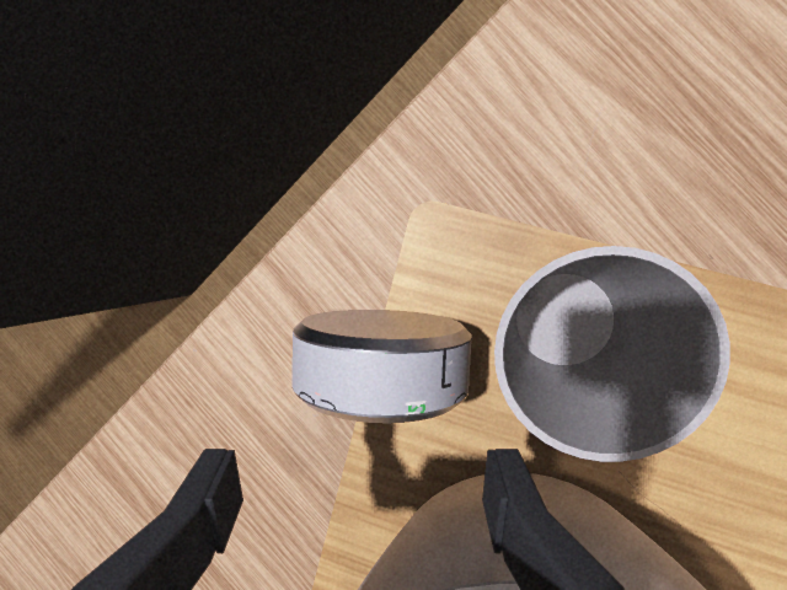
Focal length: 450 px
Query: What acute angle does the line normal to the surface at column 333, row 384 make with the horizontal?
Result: 74 degrees
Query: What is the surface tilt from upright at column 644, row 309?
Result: 8 degrees
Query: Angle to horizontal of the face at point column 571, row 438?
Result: 81 degrees
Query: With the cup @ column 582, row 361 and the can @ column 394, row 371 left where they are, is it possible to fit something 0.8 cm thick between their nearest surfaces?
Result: yes
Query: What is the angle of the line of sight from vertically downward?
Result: 12 degrees
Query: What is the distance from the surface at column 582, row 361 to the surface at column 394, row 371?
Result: 11.8 cm
